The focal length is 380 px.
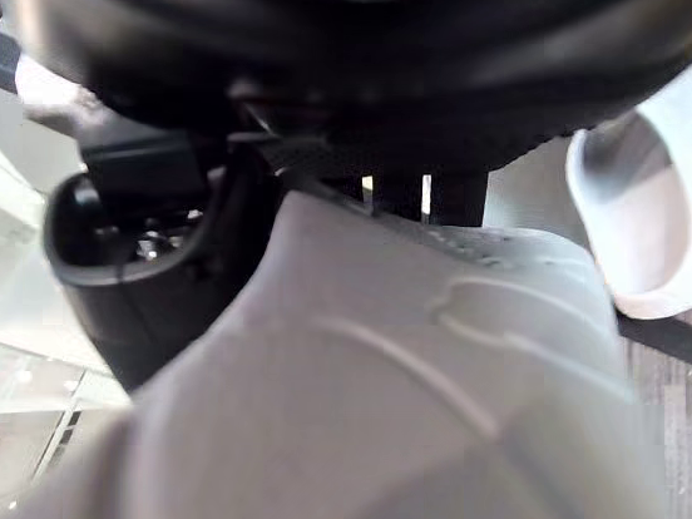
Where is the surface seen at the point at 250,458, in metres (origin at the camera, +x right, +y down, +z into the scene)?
(-0.014, 0.029, 0.055)

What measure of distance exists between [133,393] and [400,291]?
0.05 meters

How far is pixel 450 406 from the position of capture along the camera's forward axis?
6.4 cm

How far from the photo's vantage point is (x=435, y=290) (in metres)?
0.08

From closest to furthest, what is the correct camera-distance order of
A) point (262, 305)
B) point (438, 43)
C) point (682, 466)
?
point (438, 43), point (262, 305), point (682, 466)

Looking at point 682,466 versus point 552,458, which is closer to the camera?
point 552,458

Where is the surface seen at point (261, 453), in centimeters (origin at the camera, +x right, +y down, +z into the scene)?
(-1.3, 2.9, 5.6)

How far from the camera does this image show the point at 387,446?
0.06 metres

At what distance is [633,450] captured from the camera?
3.15 inches

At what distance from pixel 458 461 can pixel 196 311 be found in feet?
0.15

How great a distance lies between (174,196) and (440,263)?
0.182 ft

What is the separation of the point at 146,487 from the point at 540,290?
0.286 feet

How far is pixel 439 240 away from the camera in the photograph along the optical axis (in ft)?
0.30

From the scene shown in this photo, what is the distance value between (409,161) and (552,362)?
0.05 metres

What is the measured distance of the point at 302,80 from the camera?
4.7 cm

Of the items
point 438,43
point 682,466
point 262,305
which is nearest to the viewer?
point 438,43

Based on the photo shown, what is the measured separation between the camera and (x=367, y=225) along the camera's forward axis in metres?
0.08

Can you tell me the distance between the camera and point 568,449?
2.71 inches

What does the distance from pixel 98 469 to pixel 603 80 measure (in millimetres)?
78

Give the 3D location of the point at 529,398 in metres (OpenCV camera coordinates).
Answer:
(0.035, 0.027, 0.071)

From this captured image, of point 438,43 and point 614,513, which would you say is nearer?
point 438,43

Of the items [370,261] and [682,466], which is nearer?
[370,261]

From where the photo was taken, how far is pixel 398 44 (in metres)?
0.04
